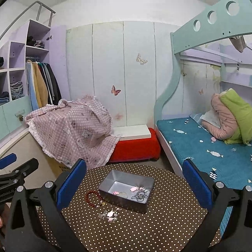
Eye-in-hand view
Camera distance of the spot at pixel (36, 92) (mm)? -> 910 mm, roughly.
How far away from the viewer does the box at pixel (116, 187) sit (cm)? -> The depth is 37.1 cm.
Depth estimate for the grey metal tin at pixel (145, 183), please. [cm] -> Estimated at 33.9 cm.
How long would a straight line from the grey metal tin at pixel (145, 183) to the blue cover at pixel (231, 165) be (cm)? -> I get 84.1 cm.
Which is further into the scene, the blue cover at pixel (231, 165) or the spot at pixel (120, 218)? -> The farther one is the blue cover at pixel (231, 165).
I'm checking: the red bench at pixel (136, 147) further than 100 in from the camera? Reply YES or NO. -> NO
